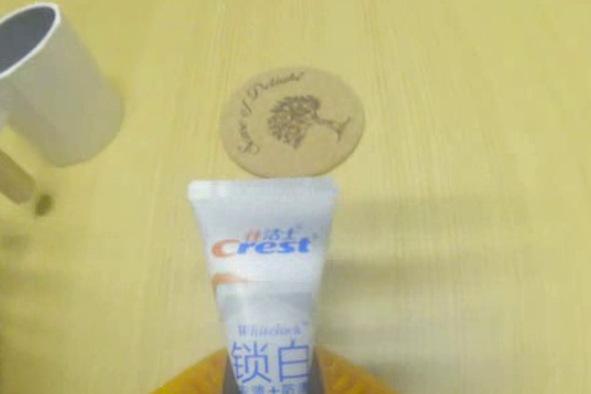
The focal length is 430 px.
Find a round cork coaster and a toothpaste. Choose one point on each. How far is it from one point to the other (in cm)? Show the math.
Round cork coaster: at (296, 108), depth ~ 26.9 cm
Toothpaste: at (265, 218), depth ~ 12.0 cm
Difference across the image ~ 6.5 cm
Depth difference = 26.9 - 12.0 = 14.9 cm
Distance = sqrt(difference across the image**2 + depth difference**2) = sqrt(6.5**2 + 14.9**2) = 16.3 cm
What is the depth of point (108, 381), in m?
0.19
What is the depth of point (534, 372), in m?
0.16
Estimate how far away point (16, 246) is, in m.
0.24
